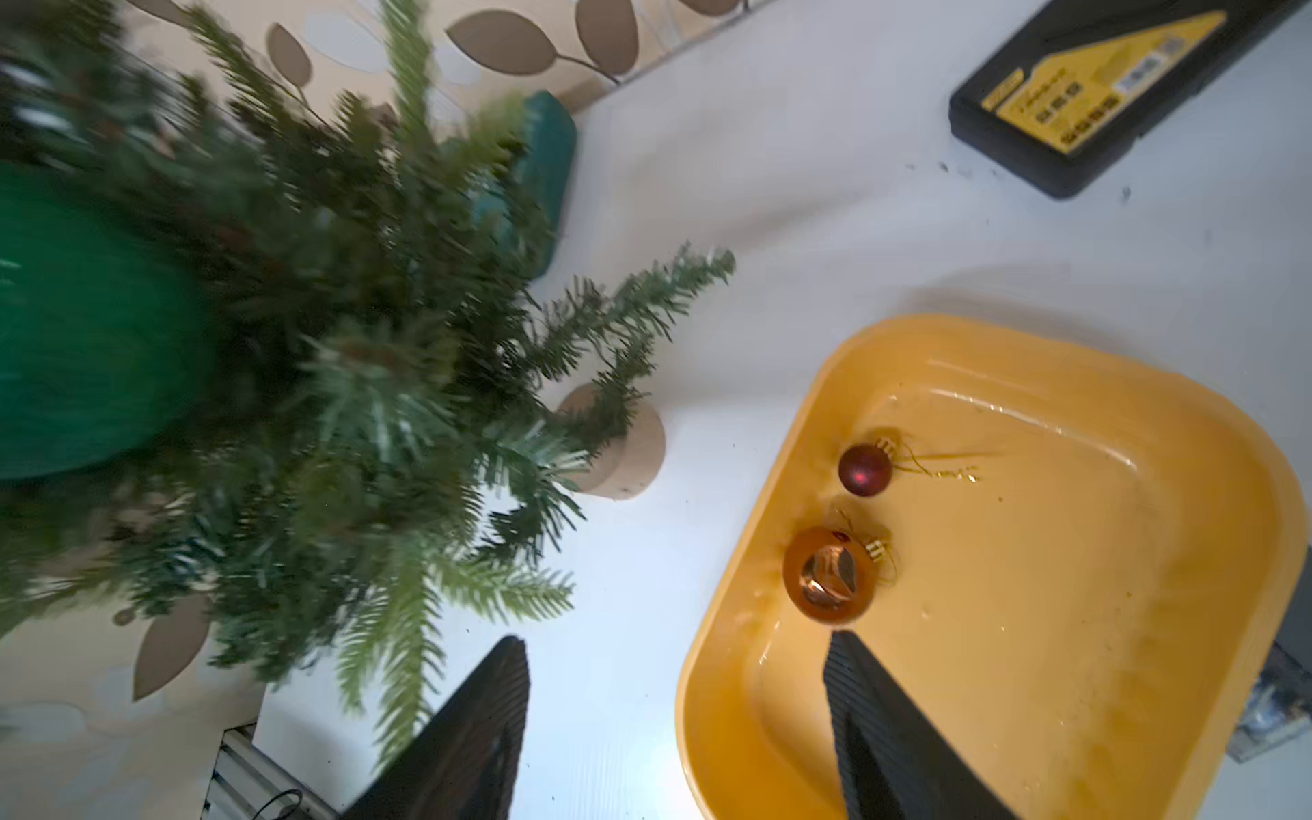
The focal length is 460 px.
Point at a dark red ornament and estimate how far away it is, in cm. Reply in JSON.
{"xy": [863, 465], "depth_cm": 25.0}
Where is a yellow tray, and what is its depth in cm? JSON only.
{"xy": [1073, 624], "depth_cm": 20.8}
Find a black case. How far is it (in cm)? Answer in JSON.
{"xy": [1000, 134], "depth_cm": 25.6}
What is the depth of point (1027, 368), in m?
0.210
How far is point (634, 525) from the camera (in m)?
0.352
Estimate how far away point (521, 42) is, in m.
0.493
